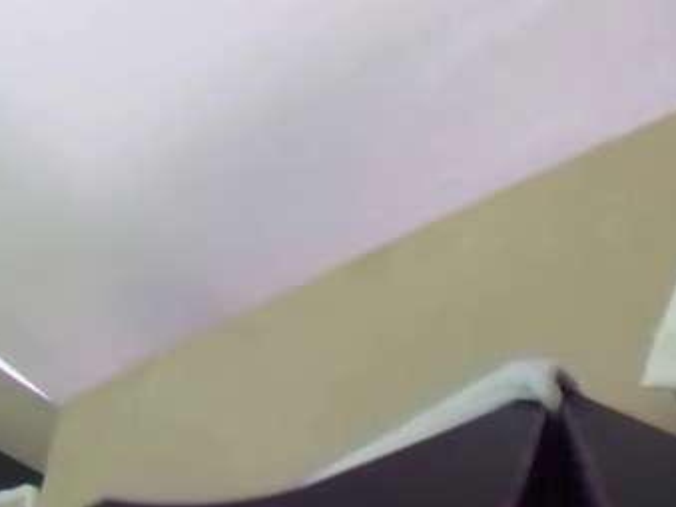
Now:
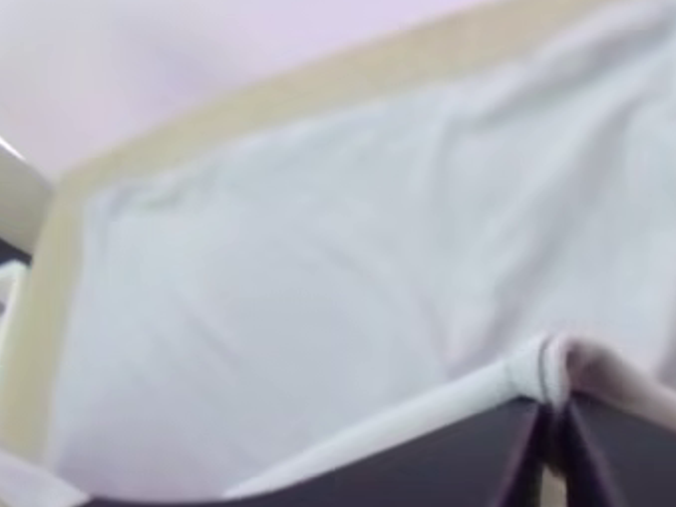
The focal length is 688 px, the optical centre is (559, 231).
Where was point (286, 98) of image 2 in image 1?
[250, 334]
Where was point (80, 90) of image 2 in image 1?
[74, 323]
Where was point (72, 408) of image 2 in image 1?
out of view
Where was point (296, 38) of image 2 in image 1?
[260, 271]
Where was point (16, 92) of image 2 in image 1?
[15, 324]
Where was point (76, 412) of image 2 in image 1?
out of view
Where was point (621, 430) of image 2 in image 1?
on the gripper
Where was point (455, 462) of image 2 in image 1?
on the gripper
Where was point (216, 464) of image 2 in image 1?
out of view
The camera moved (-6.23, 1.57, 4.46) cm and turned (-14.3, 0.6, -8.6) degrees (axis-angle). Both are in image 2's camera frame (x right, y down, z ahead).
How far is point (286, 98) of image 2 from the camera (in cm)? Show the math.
Same point in image 1: (250, 334)
Lens distortion: too large to triangulate
Depth ≈ 52.7 cm
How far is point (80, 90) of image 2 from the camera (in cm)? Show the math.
Same point in image 1: (74, 323)
Lens distortion: too large to triangulate
Depth ≈ 75.8 cm
